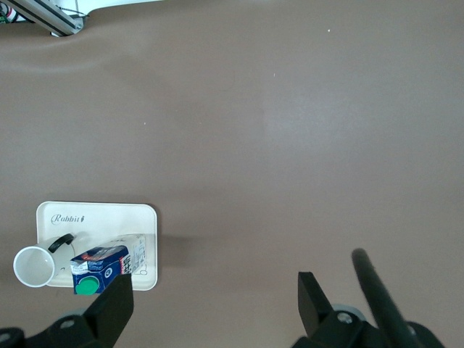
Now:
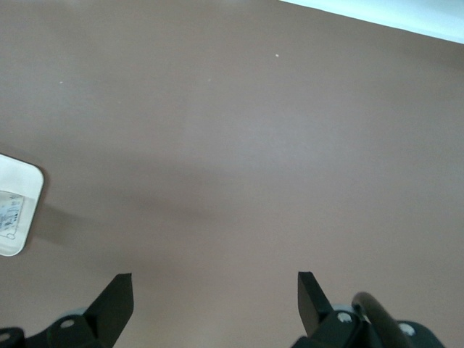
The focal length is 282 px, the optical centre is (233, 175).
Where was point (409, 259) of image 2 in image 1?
out of view
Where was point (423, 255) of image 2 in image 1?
out of view
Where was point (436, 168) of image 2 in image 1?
out of view
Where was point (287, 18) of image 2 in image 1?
out of view
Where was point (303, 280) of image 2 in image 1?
on the gripper
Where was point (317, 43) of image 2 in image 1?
[362, 4]
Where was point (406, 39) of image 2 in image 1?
out of view
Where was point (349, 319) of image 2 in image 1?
on the gripper
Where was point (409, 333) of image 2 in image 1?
on the gripper
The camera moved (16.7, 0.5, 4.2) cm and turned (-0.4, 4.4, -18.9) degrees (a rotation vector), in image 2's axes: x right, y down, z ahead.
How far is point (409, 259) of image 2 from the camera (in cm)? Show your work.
In image 1: out of view, so can't triangulate
Depth by eye ≈ 64.2 cm
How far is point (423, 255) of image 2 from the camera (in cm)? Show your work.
In image 1: out of view, so can't triangulate
Depth by eye ≈ 64.1 cm
